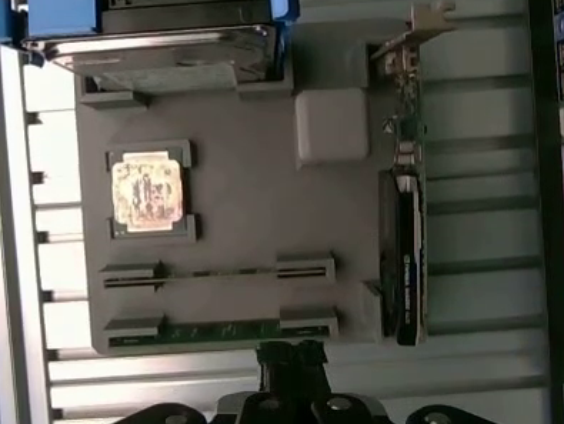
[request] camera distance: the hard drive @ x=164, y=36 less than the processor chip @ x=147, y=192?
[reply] Yep.
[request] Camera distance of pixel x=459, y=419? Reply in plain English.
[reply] 10.2 cm from the camera.
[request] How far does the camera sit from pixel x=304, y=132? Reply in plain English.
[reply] It's 22.4 cm away.
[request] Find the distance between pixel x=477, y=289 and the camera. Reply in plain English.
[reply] Close to 37.8 cm.
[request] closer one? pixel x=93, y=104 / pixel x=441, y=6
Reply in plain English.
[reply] The nearer one is pixel x=441, y=6.
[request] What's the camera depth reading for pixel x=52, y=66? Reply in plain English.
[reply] Close to 35.8 cm.
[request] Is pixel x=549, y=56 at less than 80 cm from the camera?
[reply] Yep.
